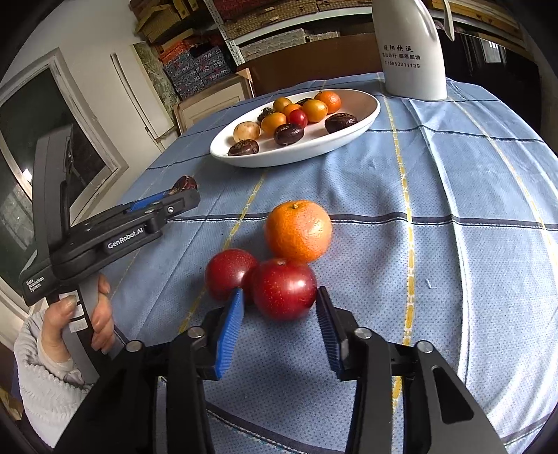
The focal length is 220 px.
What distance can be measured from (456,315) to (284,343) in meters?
0.11

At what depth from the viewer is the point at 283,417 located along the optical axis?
0.09m

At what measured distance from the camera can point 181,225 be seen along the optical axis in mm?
249

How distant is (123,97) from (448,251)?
167.5cm

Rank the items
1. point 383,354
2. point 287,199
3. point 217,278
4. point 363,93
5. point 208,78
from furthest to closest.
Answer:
point 208,78, point 363,93, point 287,199, point 217,278, point 383,354

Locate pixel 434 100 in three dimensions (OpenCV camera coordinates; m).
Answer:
(0.294, -0.262, 0.267)

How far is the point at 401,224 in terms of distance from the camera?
14.4 cm

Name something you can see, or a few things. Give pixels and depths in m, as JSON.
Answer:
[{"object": "orange mandarin", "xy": [298, 232], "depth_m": 0.129}]

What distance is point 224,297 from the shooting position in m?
0.13

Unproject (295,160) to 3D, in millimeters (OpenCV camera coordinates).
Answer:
(16, -82, 219)

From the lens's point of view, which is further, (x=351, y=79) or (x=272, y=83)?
(x=272, y=83)

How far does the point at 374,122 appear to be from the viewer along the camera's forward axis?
0.853 feet

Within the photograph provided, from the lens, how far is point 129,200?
403mm

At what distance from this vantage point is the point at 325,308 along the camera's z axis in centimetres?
9.5

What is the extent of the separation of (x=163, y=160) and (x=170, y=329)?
1.633 feet

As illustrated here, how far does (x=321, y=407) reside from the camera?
0.09 meters

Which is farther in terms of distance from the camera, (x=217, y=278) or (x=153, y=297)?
(x=153, y=297)

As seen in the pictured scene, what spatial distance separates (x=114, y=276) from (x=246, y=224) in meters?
0.22
